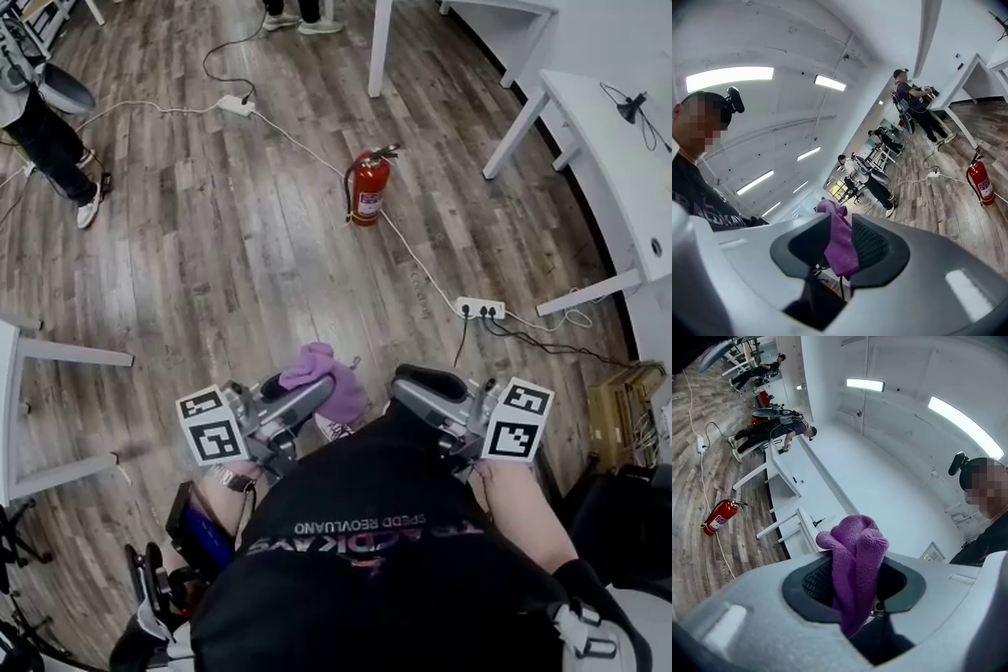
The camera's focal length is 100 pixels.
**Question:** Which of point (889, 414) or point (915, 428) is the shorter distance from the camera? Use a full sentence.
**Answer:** Checking point (889, 414) against point (915, 428), the one with less depth is point (915, 428).

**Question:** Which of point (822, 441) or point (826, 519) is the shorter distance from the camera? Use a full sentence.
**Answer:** Checking point (822, 441) against point (826, 519), the one with less depth is point (826, 519).

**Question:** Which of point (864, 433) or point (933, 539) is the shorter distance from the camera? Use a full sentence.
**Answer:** Checking point (864, 433) against point (933, 539), the one with less depth is point (933, 539).

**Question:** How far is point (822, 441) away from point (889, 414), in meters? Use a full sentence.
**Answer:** The distance from point (822, 441) to point (889, 414) is 1.85 m.

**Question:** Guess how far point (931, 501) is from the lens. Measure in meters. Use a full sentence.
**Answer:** In camera coordinates, point (931, 501) has a depth of 1.48 m.

